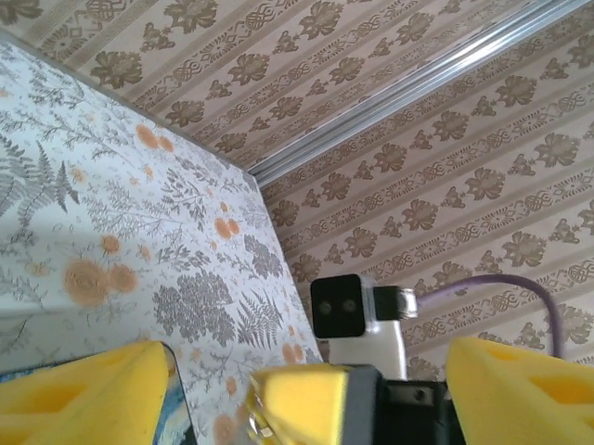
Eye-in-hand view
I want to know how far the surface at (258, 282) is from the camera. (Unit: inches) 24.6 in
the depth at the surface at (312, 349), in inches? 27.4 in
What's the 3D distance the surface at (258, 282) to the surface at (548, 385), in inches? 22.5 in
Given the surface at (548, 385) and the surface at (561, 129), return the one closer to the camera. the surface at (548, 385)
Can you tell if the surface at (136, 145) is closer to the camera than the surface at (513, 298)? yes
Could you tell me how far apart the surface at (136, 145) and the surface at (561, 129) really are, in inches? 28.8 in
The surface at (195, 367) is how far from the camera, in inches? 15.8 in
